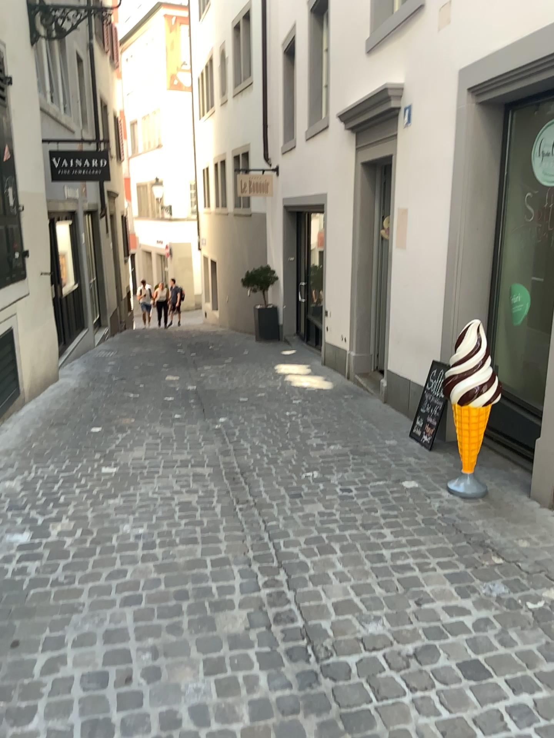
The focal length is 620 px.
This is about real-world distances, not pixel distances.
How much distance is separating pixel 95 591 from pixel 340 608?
0.97m

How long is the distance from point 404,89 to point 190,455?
3293 mm

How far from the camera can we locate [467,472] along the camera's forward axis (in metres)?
3.43

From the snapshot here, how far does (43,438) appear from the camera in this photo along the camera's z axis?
4609mm

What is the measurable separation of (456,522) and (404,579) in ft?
2.10

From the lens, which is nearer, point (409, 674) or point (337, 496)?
point (409, 674)

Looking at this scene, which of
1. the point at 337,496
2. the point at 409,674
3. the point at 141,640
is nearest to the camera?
the point at 409,674

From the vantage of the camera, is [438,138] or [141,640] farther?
[438,138]

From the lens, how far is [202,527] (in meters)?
3.04

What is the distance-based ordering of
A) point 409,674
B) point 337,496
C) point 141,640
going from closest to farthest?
1. point 409,674
2. point 141,640
3. point 337,496

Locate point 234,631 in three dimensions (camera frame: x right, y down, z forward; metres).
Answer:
(-0.16, 0.94, 2.19)

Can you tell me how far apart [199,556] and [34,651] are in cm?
80

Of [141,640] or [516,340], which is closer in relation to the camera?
[141,640]

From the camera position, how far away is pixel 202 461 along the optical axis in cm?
411

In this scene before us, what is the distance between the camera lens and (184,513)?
321cm

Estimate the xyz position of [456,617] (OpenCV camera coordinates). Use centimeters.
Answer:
(64, 91, 223)

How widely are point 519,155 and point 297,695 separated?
141 inches

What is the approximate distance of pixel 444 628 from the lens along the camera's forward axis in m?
2.17

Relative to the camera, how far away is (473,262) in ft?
13.4

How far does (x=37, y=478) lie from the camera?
3.72 metres

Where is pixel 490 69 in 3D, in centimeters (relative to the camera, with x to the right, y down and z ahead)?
(122, -171, 354)

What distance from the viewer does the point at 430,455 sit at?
161 inches

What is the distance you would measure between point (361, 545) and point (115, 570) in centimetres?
108
